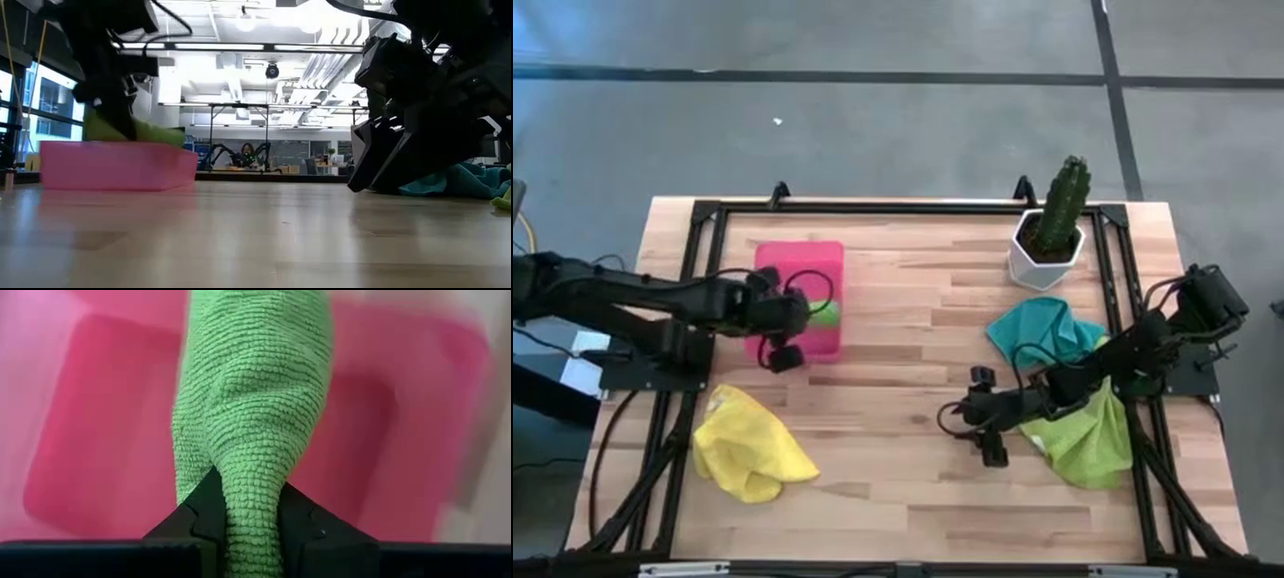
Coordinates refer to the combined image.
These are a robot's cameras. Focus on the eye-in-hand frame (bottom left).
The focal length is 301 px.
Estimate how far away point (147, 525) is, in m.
0.20
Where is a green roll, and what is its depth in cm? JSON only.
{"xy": [246, 491], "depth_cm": 7.7}
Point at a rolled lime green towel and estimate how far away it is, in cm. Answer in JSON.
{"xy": [254, 380], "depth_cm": 9.1}
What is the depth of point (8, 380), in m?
0.24
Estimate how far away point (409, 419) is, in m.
0.16
